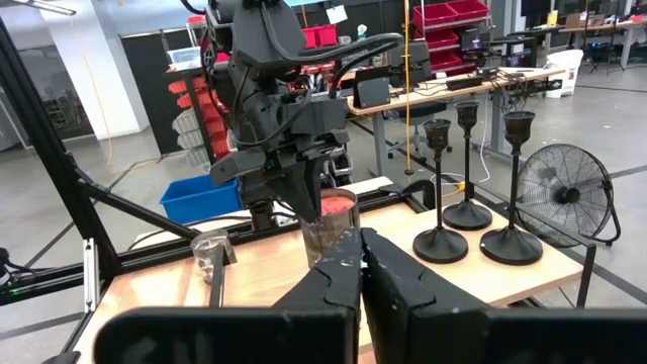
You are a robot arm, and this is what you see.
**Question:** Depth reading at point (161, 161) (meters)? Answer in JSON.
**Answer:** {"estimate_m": 4.48}

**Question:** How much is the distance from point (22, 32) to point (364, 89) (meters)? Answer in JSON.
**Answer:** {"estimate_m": 5.09}

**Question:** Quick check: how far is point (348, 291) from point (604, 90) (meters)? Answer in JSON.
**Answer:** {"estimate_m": 6.07}

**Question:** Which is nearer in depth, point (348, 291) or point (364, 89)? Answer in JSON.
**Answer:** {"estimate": "point (348, 291)"}

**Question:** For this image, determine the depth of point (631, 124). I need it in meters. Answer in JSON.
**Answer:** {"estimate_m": 3.23}

